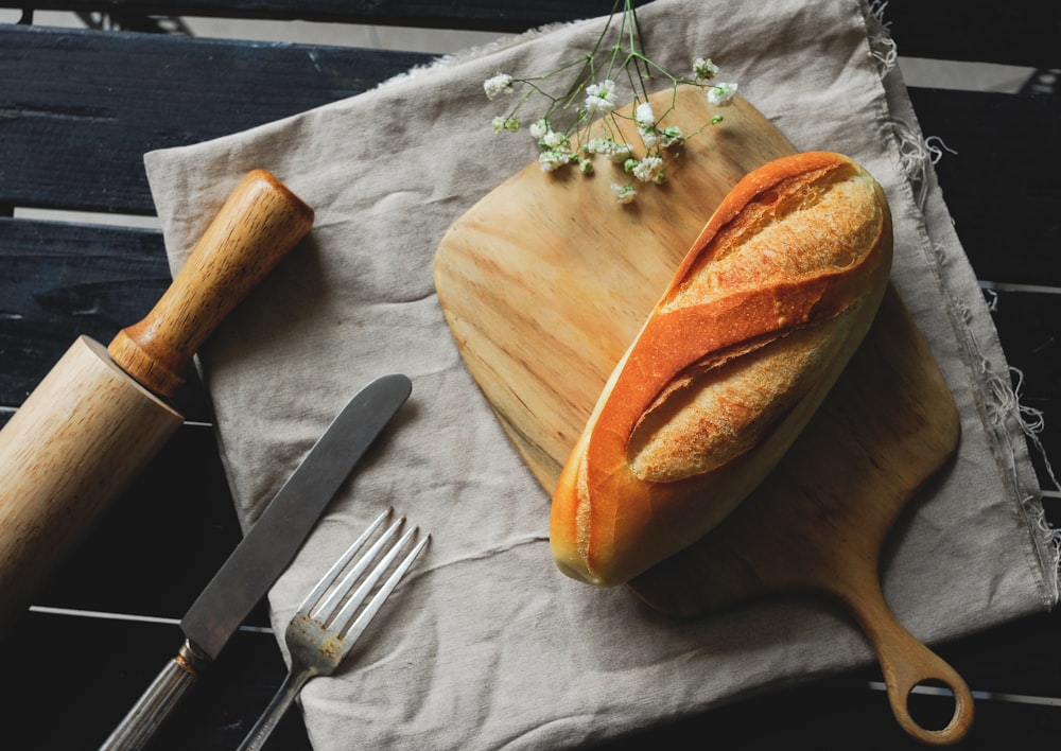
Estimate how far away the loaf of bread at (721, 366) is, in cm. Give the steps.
Edges: (860, 164), (582, 582)
Physical size ≈ 19.5 cm
Apparent size = sqrt((860 - 582)^2 + (582 - 164)^2) = 502 px
Focal length ≈ 1760 px
Depth = focal length * physical size / apparent size = 1760 * 19.5 / 502 = 68.4 cm
